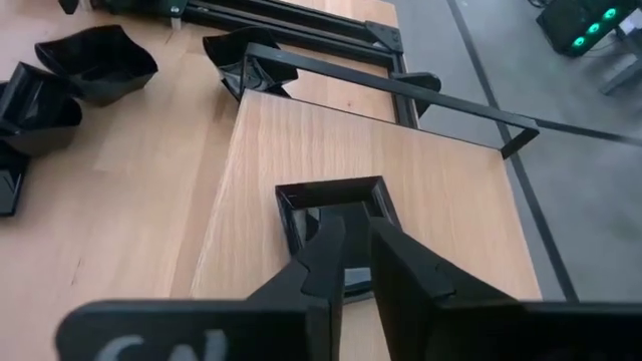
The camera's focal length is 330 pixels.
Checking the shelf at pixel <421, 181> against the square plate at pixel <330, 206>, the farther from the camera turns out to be the shelf.
